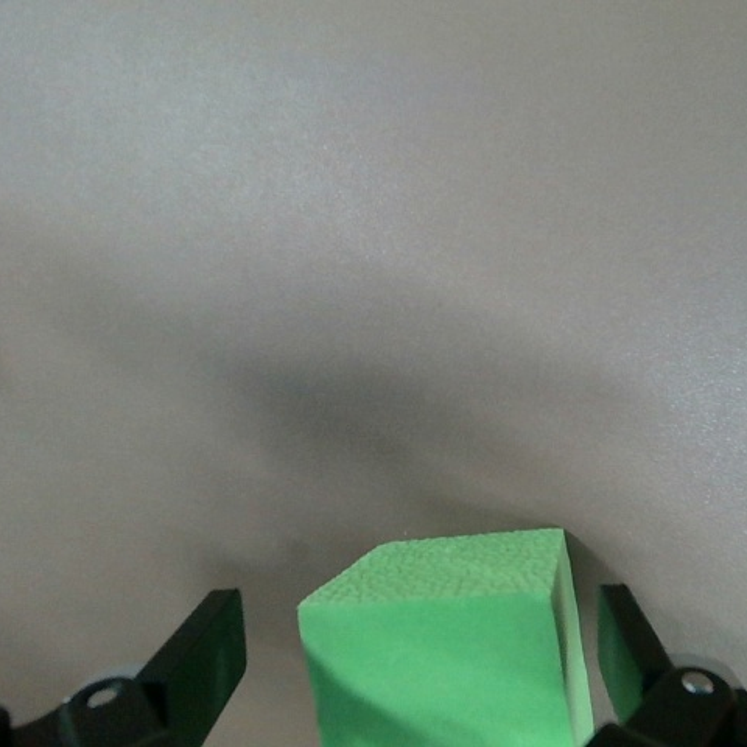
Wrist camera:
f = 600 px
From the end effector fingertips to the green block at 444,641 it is 1.4 inches.
